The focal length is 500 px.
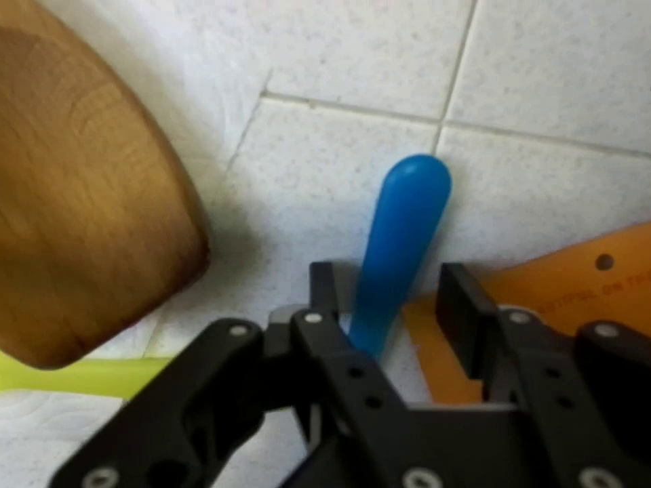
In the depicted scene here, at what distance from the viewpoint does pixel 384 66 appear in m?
0.146

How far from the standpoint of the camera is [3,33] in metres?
0.115

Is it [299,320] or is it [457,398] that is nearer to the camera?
[299,320]

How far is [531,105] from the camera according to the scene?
15.4 centimetres

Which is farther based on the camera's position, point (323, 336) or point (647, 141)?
point (647, 141)

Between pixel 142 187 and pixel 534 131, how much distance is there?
119 millimetres

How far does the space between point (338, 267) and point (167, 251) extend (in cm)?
5.8

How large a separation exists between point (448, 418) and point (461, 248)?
0.284ft

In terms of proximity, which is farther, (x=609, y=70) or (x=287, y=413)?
(x=287, y=413)

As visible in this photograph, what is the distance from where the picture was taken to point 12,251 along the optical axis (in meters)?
0.122

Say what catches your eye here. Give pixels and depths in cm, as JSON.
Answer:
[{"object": "orange packet", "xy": [616, 278], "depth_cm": 17.1}, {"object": "blue knife", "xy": [403, 230], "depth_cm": 15.7}, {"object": "wooden spoon", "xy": [32, 197], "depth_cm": 12.5}]

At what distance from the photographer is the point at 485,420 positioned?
9.5 cm

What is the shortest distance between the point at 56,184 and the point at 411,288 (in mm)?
117

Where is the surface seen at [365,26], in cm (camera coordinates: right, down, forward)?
(1.1, -6.1, 14.1)

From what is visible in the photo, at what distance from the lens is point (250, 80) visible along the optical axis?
14.5cm

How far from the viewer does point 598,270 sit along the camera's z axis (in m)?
0.171

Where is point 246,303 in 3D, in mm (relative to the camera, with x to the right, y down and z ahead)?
(-28, 21, 175)

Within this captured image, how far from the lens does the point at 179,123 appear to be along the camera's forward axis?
0.148 meters
